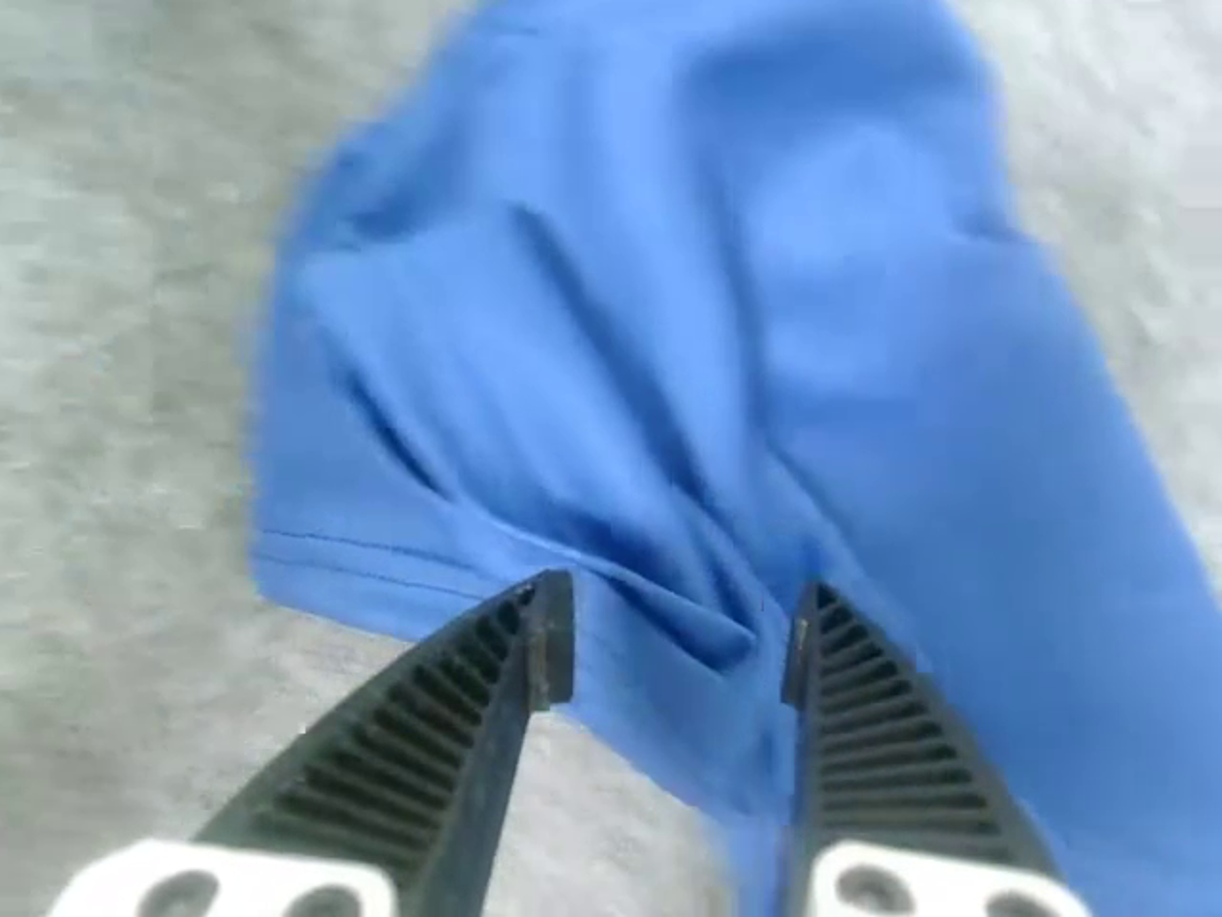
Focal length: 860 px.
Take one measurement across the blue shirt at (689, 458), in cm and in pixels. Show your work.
Actual size ≈ 19.1 cm
Edge pixels: (252, 458), (1148, 458)
Size in the image = 1148 - 252 = 896 px
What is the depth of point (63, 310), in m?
0.166
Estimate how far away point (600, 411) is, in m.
0.166
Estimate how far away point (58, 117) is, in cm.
15.8
